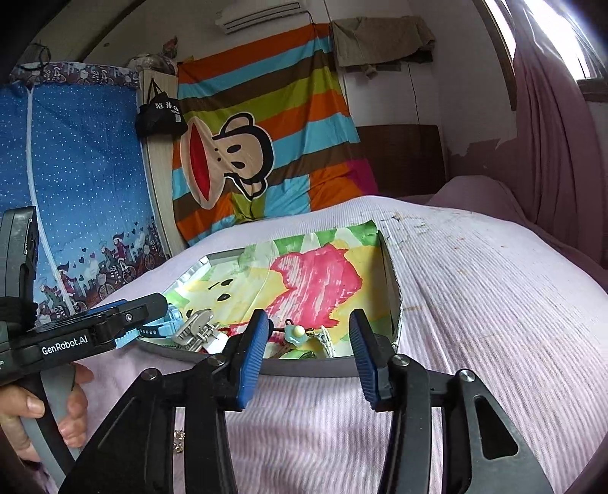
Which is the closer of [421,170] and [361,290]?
[361,290]

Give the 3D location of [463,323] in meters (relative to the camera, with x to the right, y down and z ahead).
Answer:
(0.137, 0.058, 0.164)

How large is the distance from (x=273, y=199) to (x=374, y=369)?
4.371ft

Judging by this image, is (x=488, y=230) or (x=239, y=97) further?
(x=239, y=97)

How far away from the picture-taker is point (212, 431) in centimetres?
4.5

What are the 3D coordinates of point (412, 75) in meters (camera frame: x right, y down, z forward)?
(0.790, -1.337, 1.198)

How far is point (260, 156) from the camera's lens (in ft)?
4.751

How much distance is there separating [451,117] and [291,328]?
66.29 inches

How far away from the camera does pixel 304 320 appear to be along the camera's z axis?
0.252 m

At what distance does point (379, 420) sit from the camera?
0.128 m

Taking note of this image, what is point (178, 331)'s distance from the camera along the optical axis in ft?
0.765

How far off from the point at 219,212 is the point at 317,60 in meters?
1.312

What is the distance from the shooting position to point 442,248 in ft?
0.941

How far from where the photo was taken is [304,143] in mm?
1368

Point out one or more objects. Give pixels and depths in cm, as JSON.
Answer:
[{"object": "watch", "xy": [171, 317], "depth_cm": 25.3}, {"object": "pale charm", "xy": [295, 333], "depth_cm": 20.7}]

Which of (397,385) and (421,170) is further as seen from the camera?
(421,170)

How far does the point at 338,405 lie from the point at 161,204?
1538 mm

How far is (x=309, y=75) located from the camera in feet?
4.256
